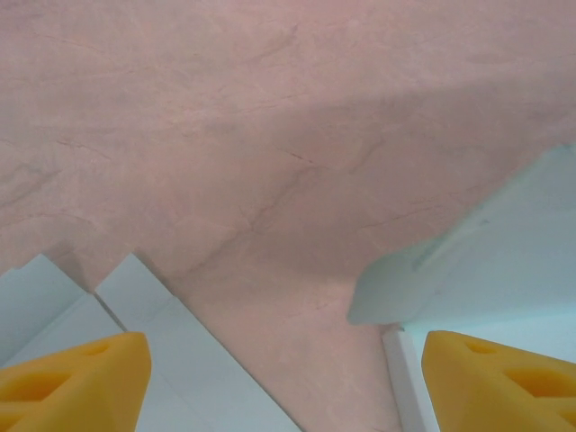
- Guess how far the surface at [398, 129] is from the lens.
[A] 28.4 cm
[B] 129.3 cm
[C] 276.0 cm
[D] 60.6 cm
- [A] 28.4 cm
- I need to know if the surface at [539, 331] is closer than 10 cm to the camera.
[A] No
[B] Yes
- [A] No
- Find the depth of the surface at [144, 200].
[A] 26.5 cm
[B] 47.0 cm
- [A] 26.5 cm
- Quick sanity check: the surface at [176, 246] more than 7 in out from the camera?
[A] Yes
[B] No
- [A] Yes
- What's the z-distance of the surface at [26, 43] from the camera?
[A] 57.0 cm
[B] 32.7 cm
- [B] 32.7 cm
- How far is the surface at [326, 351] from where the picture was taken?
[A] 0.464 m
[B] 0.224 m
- [B] 0.224 m
